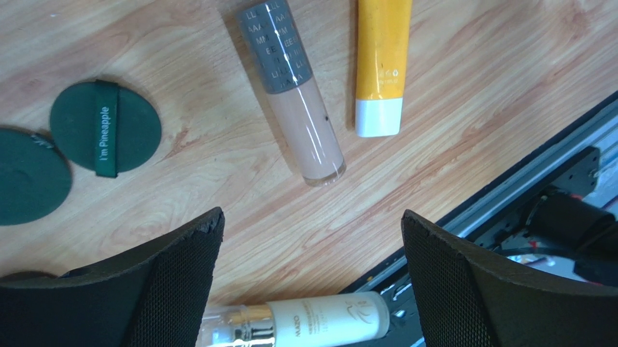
Q: If a robot used the dark grey lettered cap at pixel (264, 20)'s position as its estimate of where the dark green compact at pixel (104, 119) is, which way would that estimate be off in the image, left or right?
A: right
Q: If your gaze crosses the photo side to side and lands on the dark green compact later than the dark grey lettered cap at pixel (264, 20), which edge is it heading toward, right or left?
A: left
Q: A caption banner slides in from one edge of the photo. From which edge, bottom or top, must it come to cover the dark grey lettered cap at pixel (264, 20) before the dark green compact?
A: top
Q: Using top-left origin pixel coordinates, which of the dark grey lettered cap at pixel (264, 20) or the dark green compact has the maximum vertical coordinate?
A: the dark green compact
